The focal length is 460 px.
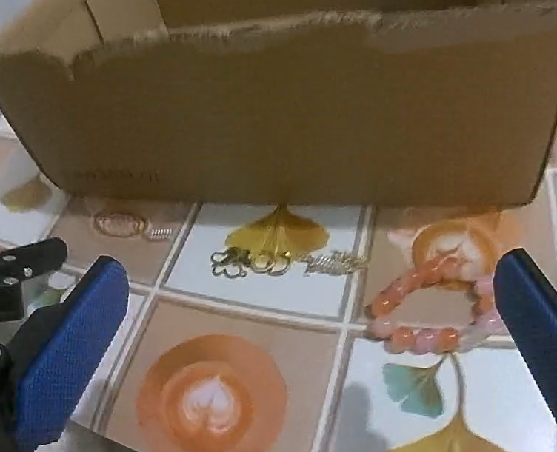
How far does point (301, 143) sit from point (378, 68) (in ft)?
0.177

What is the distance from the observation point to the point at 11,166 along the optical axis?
1.044 ft

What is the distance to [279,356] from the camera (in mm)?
192

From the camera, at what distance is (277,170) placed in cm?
22.4

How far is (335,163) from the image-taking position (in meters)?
0.213

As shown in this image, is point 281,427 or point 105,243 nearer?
point 281,427

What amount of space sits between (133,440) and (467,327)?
0.149 meters

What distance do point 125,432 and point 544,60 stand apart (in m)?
0.231

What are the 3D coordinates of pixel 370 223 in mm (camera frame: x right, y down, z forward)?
(46, -1, 224)

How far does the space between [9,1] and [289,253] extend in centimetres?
155.8

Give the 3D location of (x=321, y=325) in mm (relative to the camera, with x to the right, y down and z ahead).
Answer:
(18, 44, 197)

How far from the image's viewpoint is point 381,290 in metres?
0.200

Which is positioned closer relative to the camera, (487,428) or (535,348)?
(535,348)

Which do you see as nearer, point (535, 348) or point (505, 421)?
point (535, 348)

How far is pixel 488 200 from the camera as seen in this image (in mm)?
210

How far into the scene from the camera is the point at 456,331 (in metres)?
0.177

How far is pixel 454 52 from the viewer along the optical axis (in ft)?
0.510
